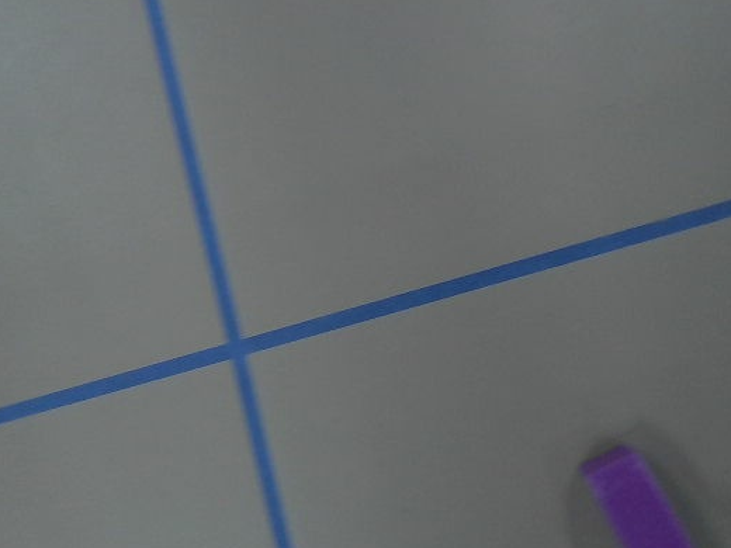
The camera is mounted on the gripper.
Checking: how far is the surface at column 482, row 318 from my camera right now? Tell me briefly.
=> I'd estimate 15.7in.
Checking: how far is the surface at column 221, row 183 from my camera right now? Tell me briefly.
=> I'd estimate 16.2in.
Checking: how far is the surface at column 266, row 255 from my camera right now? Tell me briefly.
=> I'd estimate 16.1in.
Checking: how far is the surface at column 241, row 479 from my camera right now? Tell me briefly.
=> I'd estimate 16.2in.
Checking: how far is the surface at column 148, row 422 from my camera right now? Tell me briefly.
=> I'd estimate 16.4in.
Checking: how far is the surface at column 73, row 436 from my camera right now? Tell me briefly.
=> I'd estimate 16.5in.
